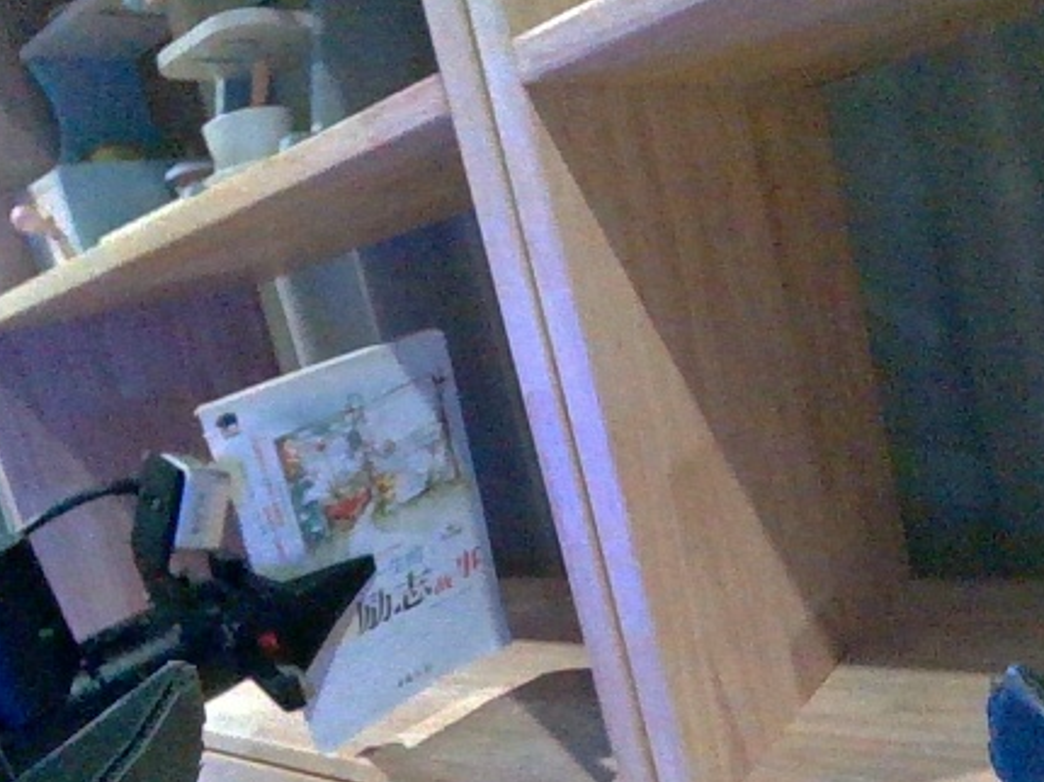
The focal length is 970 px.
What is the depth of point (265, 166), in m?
0.471
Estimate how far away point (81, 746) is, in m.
0.083
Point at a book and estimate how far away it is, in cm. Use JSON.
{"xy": [362, 533], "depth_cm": 49.9}
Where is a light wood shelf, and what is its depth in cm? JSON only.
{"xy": [656, 618], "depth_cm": 40.7}
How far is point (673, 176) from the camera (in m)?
0.439
